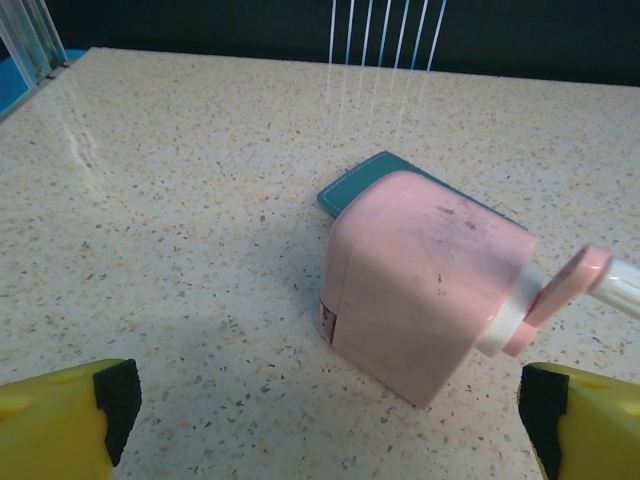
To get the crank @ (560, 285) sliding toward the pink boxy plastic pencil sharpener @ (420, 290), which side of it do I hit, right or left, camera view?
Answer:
Right.
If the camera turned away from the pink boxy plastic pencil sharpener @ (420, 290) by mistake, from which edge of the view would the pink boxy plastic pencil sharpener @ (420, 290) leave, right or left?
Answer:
Right.
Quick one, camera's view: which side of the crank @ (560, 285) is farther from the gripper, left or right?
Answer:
Right.
